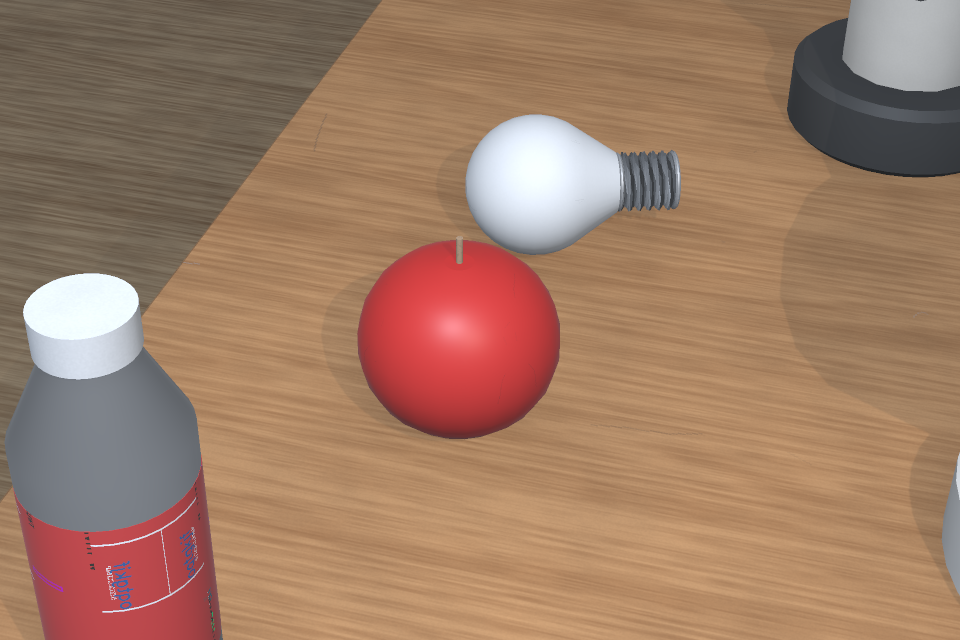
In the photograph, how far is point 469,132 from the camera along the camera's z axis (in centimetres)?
79.2

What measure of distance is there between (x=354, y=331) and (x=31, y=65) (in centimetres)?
197.3

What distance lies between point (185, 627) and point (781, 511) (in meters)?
0.217

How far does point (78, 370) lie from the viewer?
16.90 inches

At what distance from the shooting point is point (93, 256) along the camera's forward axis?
81.93 inches

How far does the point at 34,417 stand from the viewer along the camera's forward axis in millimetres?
441

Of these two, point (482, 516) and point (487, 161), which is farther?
point (487, 161)

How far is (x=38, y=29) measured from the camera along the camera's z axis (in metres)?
2.588

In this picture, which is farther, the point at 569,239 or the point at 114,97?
the point at 114,97

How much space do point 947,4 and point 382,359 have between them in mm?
326

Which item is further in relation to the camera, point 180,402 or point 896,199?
point 896,199

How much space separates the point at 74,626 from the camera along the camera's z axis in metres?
0.473

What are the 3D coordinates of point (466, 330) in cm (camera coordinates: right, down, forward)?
(-0.5, 0.4, 56.6)

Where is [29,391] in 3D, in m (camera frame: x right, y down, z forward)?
(-0.122, 0.019, 0.444)

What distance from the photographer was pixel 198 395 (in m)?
0.628

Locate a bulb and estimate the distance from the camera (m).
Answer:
(559, 183), 0.669 m

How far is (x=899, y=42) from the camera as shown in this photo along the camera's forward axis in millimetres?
746

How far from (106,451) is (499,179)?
27.4 centimetres
